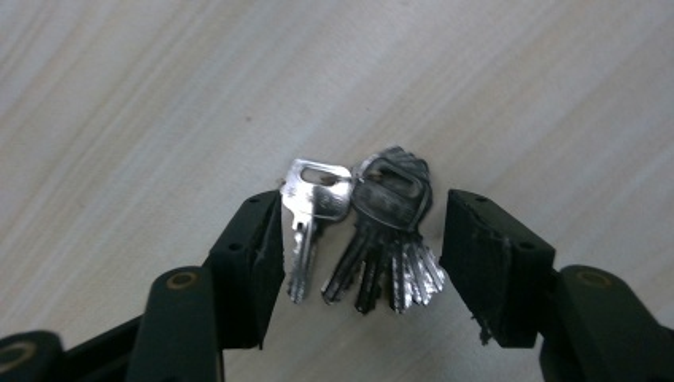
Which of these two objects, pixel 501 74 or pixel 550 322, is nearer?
pixel 550 322

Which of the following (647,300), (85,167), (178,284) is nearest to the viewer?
(178,284)

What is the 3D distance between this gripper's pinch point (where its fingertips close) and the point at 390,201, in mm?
12

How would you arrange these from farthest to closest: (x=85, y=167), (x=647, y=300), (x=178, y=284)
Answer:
1. (x=85, y=167)
2. (x=647, y=300)
3. (x=178, y=284)

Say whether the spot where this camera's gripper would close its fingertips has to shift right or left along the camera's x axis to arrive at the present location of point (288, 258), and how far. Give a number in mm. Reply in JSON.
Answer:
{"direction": "left", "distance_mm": 28}

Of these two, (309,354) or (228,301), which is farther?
(309,354)

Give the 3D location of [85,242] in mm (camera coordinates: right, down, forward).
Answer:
(-102, 21, 138)

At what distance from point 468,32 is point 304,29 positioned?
0.056 metres

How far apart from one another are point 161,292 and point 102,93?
0.351 ft

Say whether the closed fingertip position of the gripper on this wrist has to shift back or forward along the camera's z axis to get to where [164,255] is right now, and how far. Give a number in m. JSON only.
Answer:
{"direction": "forward", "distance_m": 0.021}

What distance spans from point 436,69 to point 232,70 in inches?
2.86

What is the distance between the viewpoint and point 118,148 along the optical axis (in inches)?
5.26

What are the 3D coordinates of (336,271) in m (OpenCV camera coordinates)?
(0.000, 0.029, 0.126)

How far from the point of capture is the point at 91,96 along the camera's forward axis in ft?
0.439

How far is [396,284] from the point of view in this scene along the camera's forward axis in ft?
0.403

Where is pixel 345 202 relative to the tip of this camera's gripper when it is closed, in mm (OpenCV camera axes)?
(-6, -3, 10)

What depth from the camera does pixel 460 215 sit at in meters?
0.089

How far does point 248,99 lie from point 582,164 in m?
0.118

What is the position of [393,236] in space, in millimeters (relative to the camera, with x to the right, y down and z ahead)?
(20, 16, 121)

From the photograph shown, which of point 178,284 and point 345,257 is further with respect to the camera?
point 345,257

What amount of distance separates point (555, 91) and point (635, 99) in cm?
2.5

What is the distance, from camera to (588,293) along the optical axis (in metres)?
0.061

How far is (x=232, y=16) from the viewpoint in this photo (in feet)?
0.410

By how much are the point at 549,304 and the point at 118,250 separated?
14.6 centimetres

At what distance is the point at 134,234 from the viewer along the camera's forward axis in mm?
135

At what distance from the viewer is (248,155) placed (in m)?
0.128

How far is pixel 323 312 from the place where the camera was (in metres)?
0.129
